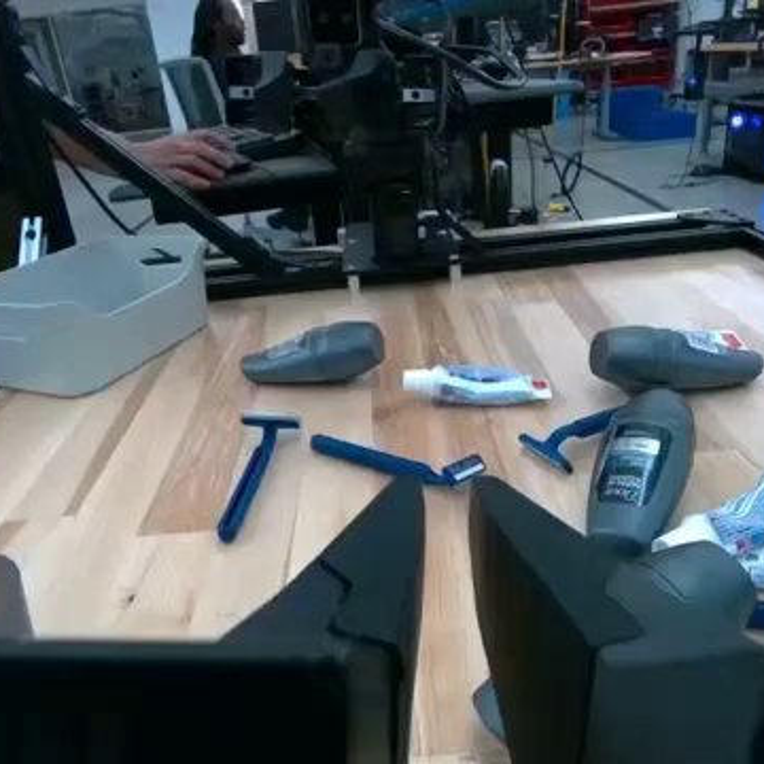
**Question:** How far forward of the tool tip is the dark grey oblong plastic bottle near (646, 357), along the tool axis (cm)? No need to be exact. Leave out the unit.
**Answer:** 33

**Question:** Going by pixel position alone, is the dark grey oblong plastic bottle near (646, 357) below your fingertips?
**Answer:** no

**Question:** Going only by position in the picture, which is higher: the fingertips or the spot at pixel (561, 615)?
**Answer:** the fingertips

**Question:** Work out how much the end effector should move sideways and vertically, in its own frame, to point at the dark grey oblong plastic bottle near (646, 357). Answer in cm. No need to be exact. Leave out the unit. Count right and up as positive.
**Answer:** +16, -9

